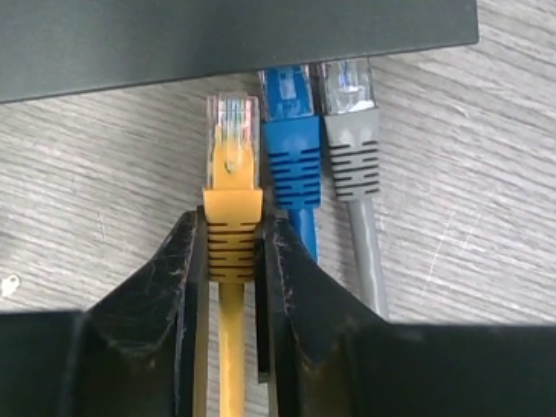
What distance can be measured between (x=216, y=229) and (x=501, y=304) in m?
0.09

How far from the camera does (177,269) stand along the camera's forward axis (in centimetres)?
10.6

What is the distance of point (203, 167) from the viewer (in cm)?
15.5

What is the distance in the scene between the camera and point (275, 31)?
12.5 cm

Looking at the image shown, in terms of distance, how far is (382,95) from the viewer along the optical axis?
6.12 inches

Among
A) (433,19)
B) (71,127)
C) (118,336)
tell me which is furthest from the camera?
(71,127)

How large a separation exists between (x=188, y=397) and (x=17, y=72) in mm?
80

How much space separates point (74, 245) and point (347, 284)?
0.07 metres

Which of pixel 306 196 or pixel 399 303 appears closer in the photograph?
pixel 306 196

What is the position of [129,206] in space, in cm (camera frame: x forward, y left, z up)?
(15.5, 3.9, 0.1)

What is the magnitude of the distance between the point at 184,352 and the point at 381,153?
0.317 feet

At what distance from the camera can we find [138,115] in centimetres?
15.0

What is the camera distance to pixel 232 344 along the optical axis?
0.453ft

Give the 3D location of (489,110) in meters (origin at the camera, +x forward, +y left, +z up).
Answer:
(0.159, -0.056, 0.026)

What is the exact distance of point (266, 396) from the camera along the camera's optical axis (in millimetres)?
171

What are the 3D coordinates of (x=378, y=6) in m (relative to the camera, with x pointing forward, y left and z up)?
(0.126, -0.021, 0.043)

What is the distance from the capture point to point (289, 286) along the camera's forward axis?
0.327ft

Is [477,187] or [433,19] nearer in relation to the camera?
[433,19]

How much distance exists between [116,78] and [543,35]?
0.361ft

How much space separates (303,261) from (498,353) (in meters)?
0.08

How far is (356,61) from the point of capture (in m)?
0.13

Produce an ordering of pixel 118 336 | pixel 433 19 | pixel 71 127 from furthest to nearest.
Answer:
pixel 71 127, pixel 433 19, pixel 118 336
